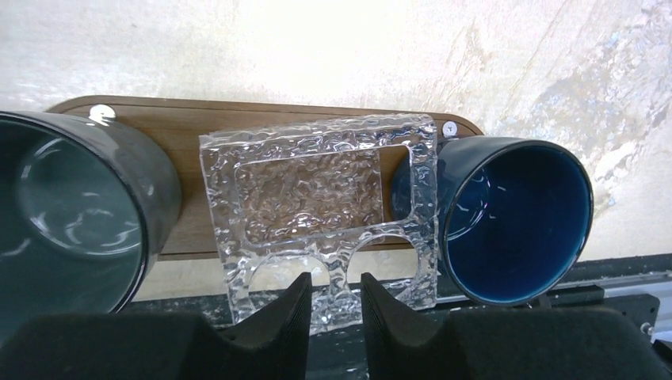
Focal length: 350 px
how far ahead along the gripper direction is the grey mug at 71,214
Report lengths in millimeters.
Approx. 52 mm.

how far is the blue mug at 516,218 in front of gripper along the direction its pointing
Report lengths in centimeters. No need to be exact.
7 cm along the approach axis.

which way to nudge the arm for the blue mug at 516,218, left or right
Pretty sure it's right.

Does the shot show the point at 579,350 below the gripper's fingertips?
Yes.

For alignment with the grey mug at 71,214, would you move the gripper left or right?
That's left.

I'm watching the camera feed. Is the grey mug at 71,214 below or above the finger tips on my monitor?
The grey mug at 71,214 appears above the finger tips in the image.

